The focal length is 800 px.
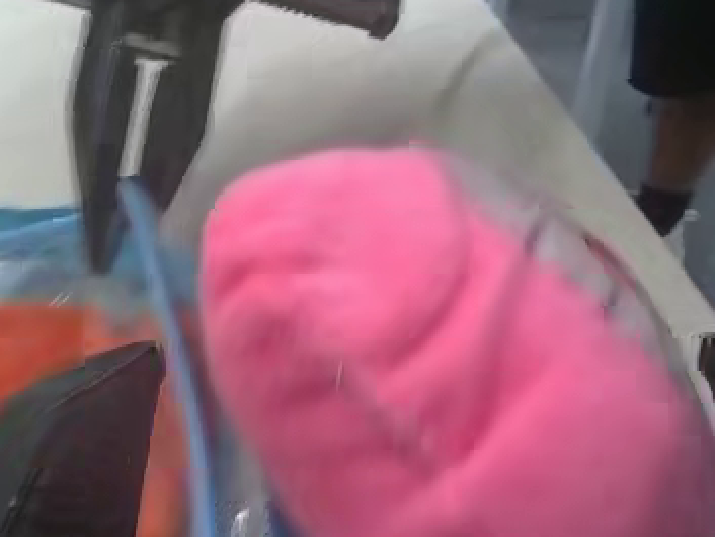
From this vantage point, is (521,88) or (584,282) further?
(521,88)

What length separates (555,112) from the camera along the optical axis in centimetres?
31.6

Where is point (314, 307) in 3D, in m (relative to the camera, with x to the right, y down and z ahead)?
(-0.006, 0.005, 0.103)

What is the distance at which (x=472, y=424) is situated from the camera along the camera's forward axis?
3.68 inches

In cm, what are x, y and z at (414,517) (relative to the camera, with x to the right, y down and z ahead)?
(0.7, 2.9, 9.2)

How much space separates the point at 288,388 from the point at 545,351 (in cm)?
3.3

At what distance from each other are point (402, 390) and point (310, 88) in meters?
0.251

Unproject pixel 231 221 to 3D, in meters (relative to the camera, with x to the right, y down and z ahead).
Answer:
(-0.018, -0.007, 0.117)

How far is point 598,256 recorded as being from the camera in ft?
0.379

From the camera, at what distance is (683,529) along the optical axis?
3.65 inches

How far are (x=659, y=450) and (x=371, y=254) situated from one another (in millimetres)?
44

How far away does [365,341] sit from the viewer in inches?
3.89

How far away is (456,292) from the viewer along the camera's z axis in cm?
10.3

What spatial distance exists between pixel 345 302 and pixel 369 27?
0.174m

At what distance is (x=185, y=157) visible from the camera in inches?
8.12

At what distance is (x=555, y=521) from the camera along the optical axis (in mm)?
88

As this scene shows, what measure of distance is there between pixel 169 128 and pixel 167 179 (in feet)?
0.041

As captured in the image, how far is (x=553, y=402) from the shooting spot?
3.70 inches

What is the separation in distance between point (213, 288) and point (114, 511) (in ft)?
0.137
